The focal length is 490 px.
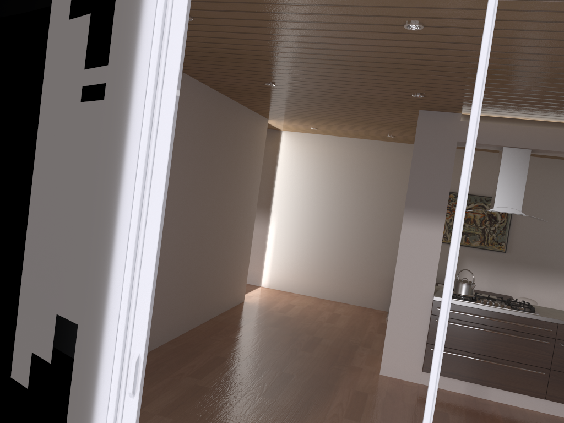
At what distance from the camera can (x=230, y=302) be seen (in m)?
6.69

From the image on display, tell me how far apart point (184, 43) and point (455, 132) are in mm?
3596

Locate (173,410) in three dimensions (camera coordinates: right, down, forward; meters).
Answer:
(-0.81, 1.49, 3.65)

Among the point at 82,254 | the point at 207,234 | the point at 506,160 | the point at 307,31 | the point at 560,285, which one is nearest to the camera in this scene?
the point at 82,254

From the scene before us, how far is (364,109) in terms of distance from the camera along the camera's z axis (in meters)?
5.22

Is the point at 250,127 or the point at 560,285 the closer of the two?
the point at 250,127

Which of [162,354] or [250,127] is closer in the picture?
[162,354]

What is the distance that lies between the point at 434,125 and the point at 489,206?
3148 mm

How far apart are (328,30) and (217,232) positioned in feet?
11.5

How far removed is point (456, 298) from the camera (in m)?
4.76

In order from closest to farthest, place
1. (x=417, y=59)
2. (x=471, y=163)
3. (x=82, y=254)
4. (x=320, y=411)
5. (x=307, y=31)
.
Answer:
(x=471, y=163), (x=82, y=254), (x=307, y=31), (x=417, y=59), (x=320, y=411)

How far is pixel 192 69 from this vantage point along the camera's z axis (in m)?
4.41

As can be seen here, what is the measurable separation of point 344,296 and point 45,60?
6.72 metres

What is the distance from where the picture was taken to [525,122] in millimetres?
4602

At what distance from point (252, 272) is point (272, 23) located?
604cm

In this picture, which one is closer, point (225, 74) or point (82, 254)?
point (82, 254)

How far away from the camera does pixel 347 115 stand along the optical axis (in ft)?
19.1

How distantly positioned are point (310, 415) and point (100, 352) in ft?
8.07

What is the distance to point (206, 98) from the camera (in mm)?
5121

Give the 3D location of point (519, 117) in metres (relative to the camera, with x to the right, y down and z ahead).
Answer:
(2.21, -0.88, 4.56)

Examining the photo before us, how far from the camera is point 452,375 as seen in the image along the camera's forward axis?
4.71 m

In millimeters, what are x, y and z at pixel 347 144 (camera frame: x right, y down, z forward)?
(1068, -1095, 7996)

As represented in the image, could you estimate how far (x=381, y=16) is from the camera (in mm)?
2512
